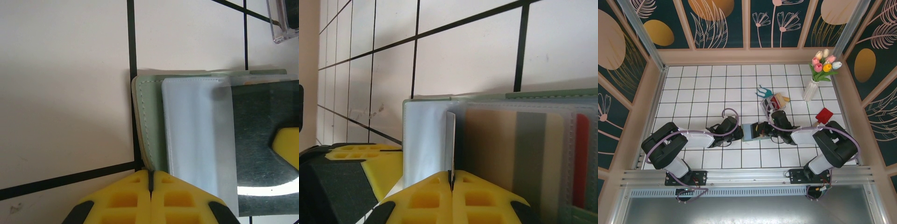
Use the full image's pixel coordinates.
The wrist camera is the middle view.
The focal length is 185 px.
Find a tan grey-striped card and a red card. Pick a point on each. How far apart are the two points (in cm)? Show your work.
Tan grey-striped card: pixel (509, 154), depth ~ 8.4 cm
Red card: pixel (581, 158), depth ~ 6.4 cm
Gap across the image ~ 1.9 cm
Depth gap = 8.4 - 6.4 = 2.0 cm
Distance = sqrt(gap across the image**2 + depth gap**2) = sqrt(1.9**2 + 2.0**2) = 2.8 cm
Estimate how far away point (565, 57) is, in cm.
8.0
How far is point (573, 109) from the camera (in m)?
0.064
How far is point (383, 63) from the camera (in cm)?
21.3
